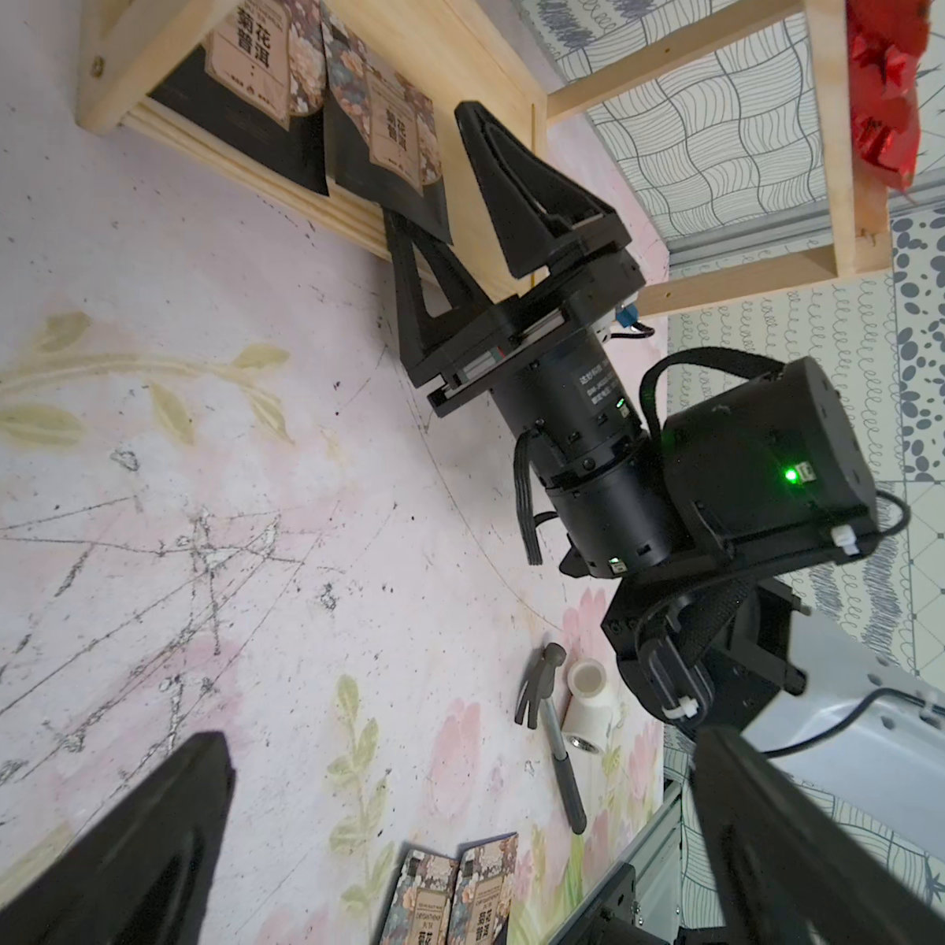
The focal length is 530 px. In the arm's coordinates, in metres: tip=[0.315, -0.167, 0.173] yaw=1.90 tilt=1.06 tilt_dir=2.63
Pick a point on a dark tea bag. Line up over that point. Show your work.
Dark tea bag: pixel (248, 83)
Spot straight below the gripper: (112, 657)
Error right in the picture ≈ 0.014 m
Error up in the picture ≈ 0.202 m
Picture right, in the arm's axes = (cos(yaw), sin(yaw)) = (cos(1.90), sin(1.90)) = (-0.323, 0.946)
Picture up, in the arm's axes = (-sin(yaw), cos(yaw)) = (-0.946, -0.323)
Move = error right × picture right + error up × picture up = 0.014 × (-0.323, 0.946) + 0.202 × (-0.946, -0.323) = (-0.196, -0.052) m
Goal = tip + move = (0.315, -0.167) + (-0.196, -0.052) = (0.119, -0.219) m
Distance to move = √((-0.196)² + (-0.052)²) = 0.203 m
Lined up already (within 0.02 m)? 0.203 ≥ 0.02, so no
